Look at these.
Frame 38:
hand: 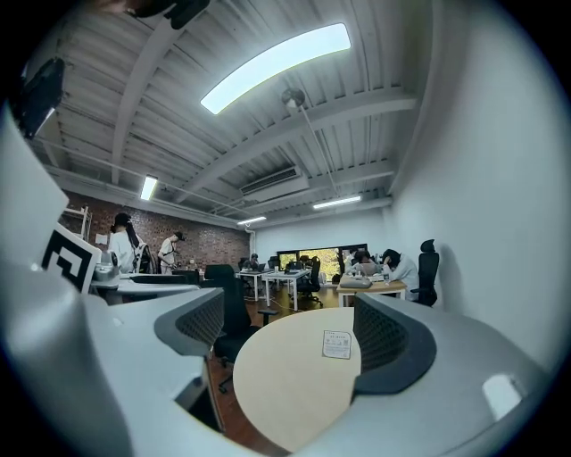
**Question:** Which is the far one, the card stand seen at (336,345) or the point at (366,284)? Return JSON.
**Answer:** {"result": "point at (366,284)"}

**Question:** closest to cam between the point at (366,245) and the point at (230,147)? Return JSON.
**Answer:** {"result": "point at (230,147)"}

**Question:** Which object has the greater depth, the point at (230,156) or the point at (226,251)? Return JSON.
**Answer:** {"result": "point at (226,251)"}

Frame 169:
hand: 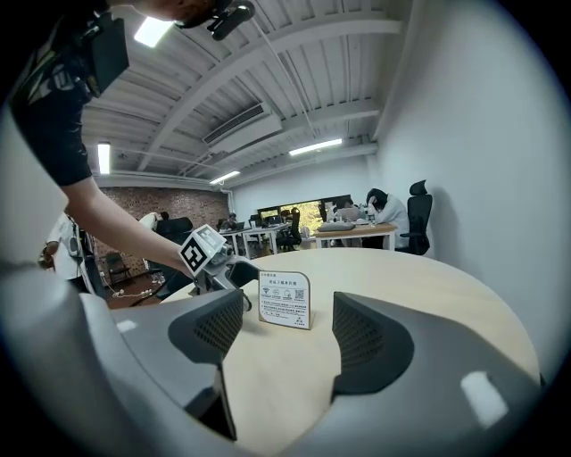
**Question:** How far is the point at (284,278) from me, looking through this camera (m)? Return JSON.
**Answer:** {"result_m": 0.26}

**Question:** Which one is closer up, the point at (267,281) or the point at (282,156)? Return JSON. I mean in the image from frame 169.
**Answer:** {"result": "point at (267,281)"}

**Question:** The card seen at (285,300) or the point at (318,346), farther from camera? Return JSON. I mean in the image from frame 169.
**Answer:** {"result": "card seen at (285,300)"}

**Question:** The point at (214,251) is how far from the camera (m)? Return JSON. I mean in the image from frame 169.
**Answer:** {"result_m": 0.24}

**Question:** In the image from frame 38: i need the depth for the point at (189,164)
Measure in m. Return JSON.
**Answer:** {"result_m": 2.12}

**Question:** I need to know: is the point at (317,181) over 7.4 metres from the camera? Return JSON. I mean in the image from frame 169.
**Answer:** {"result": false}

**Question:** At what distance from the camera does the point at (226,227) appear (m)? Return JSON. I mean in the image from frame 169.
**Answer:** {"result_m": 3.53}

